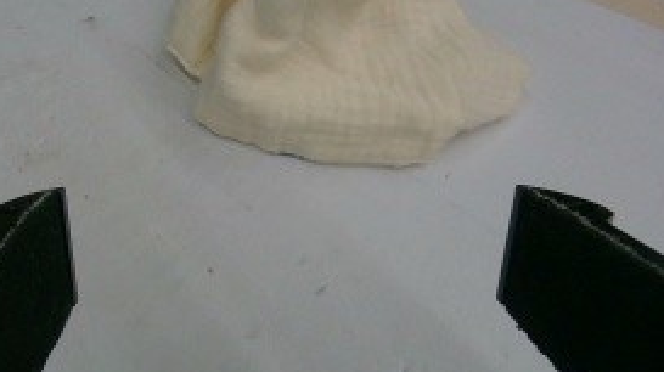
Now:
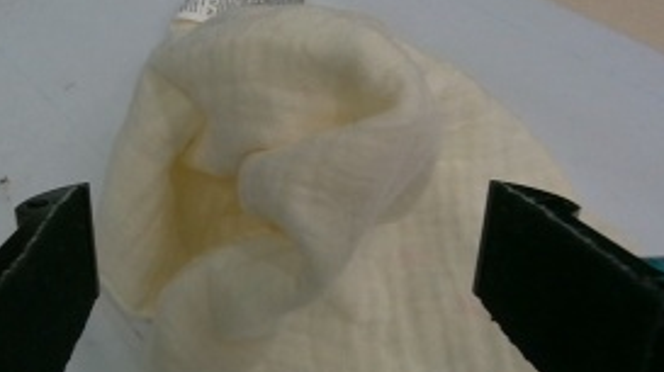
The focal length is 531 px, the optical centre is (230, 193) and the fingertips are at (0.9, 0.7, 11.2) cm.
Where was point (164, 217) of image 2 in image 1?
[218, 3]
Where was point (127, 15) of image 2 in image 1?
out of view
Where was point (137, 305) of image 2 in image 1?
[194, 63]
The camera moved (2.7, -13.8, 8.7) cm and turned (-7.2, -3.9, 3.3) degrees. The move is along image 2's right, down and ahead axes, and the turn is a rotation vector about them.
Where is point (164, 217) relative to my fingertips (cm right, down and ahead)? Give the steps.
Match in image 1: (218, 3)
Lens distortion: small
Without the rotation = (218, 3) rotated by (7.2, 3.9, -3.3) degrees = (241, -76)
Parallax in y = -76 − 217 = -293 px
Pixels from centre = -76 − 193 = -269 px
Depth = (focal length × move down − pixels from centre × move ahead) / parallax = (531 × (-13.8) − (-269) × 8.7) / (-293) = (-7327.8 − (-2340.3)) / (-293) = -4987.5 / (-293) = 17.0 cm
Right of the camera = (x − centre x) × depth / focal length = (164 − 230) × 17.0 / 531 = -2.1 cm
Down from the camera = (y − centre y) × depth / focal length = (217 − 193) × 17.0 / 531 = 0.8 cm
From the fingertips = (right, down, depth) − fingertips = (-2.1, 0.8, 17.0) − (0.9, 0.7, 11.2) = (-3.0, 0.1, 5.8) cm
Between the fingers? no
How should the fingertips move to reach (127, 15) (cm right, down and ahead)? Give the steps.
Match in image 1: out of view, so can't triangulate
Depth by eye ≈ 27.7 cm
Right of the camera = (x − centre x) × depth / focal length = (127 − 230) × 27.7 / 531 = -5.4 cm
Down from the camera = (y − centre y) × depth / focal length = (15 − 193) × 27.7 / 531 = -9.3 cm
From the fingertips = (right, down, depth) − fingertips = (-5.4, -9.3, 27.7) − (0.9, 0.7, 11.2) = (-6.3, -10.0, 16.5) cm
Between the fingers? no
